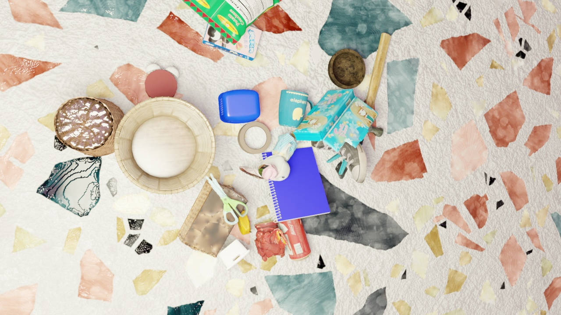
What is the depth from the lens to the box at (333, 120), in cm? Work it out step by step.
Opposite edges: (293, 131), (382, 131)
Actual size parallel to the image plane: about 25.4 cm
Size in pixels = 382 - 293 = 89 px
Focal length: about 400 px
Distance = focal length * actual size / size in pixels = 400 * 25.4 / 89 = 114.2 cm
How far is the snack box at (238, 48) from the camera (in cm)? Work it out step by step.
Opposite edges: (206, 28), (258, 45)
Actual size parallel to the image plane: about 15.6 cm
Size in pixels = sqrt((258 - 206)^2 + (45 - 28)^2) = 55 px
Distance = focal length * actual size / size in pixels = 400 * 15.6 / 55 = 113.5 cm
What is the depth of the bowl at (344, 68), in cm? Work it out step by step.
Opposite edges: (346, 48), (346, 88)
Actual size parallel to the image plane: about 12.4 cm
Size in pixels = 88 - 48 = 40 px
Distance = focal length * actual size / size in pixels = 400 * 12.4 / 40 = 124.0 cm
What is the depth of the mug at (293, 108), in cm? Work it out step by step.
Opposite edges: (294, 90), (294, 127)
Actual size parallel to the image plane: about 11.0 cm
Size in pixels = 127 - 90 = 37 px
Distance = focal length * actual size / size in pixels = 400 * 11.0 / 37 = 118.9 cm
